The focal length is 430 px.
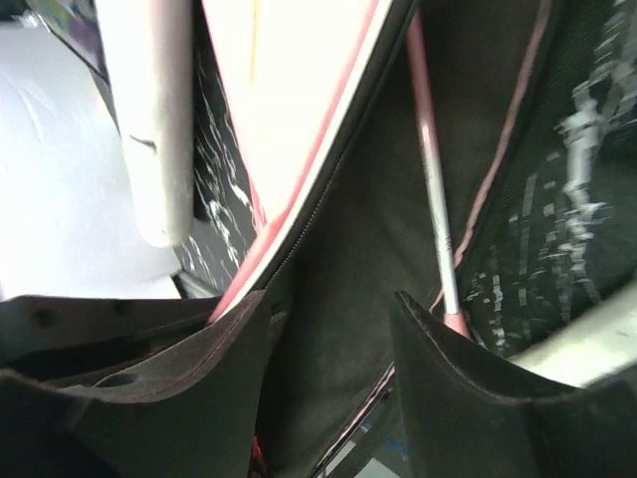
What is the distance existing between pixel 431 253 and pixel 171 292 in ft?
2.158

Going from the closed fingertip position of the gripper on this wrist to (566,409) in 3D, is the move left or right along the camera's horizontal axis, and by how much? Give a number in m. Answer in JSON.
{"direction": "right", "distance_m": 0.021}

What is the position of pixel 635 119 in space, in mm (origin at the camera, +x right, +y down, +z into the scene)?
(115, -43, 150)

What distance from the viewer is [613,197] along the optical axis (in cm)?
16.8

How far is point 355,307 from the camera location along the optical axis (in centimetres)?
29.0

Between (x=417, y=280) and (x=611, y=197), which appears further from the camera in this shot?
(x=417, y=280)

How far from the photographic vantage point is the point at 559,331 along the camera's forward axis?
0.717 ft

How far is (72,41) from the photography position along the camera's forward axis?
1.462 feet

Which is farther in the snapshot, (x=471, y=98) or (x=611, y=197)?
(x=471, y=98)

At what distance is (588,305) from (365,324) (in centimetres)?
13.9

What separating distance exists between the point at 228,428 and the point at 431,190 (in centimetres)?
16.5

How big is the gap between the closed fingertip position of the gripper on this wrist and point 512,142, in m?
0.112

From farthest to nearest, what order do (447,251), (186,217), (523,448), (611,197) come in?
1. (186,217)
2. (447,251)
3. (611,197)
4. (523,448)

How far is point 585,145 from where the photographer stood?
0.167 m

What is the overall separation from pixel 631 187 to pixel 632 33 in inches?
2.22

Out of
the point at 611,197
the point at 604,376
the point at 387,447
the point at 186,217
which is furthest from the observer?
the point at 186,217

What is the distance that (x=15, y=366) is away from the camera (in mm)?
151

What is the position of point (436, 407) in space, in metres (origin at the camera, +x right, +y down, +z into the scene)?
(0.023, 0.033, 0.082)

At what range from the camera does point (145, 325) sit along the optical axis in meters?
0.187

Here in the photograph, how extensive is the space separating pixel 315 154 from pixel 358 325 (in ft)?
0.588

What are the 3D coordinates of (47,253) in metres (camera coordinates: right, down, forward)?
(-0.413, 0.022, 0.665)

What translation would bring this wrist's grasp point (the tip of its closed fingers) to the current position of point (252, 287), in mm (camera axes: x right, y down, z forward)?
(-30, -3, 20)

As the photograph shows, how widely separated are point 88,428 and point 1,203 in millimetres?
714

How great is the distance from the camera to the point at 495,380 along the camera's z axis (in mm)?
71

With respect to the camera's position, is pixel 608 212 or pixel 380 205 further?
pixel 380 205

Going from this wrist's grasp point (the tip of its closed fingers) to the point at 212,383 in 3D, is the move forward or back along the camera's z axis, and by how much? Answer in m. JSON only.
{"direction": "back", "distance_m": 0.068}

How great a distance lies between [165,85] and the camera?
0.336m
